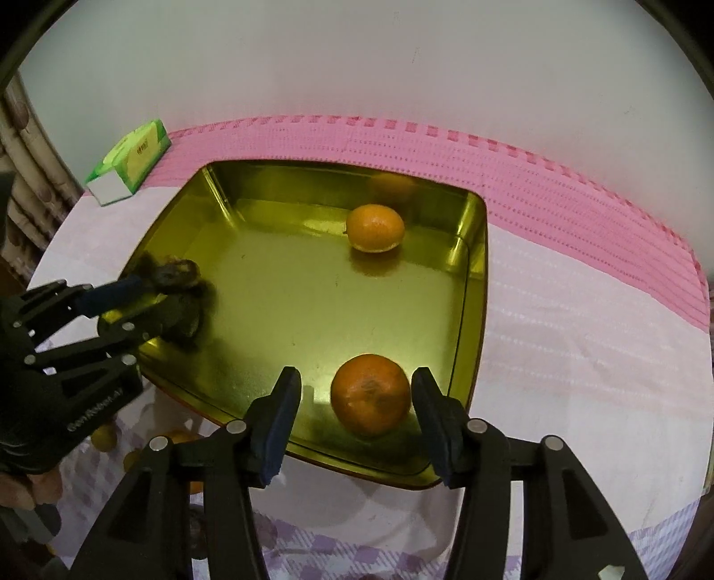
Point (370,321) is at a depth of 17.6 centimetres.
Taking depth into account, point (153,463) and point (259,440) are 3.4 centimetres apart.
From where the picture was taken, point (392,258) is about 19.7 centimetres away.
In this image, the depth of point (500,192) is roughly 22.8 centimetres.
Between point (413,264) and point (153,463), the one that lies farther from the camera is point (413,264).
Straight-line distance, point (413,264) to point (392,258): 1.6 centimetres.
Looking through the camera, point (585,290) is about 17.7 centimetres away.
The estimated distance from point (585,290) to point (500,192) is 12.4 centimetres.
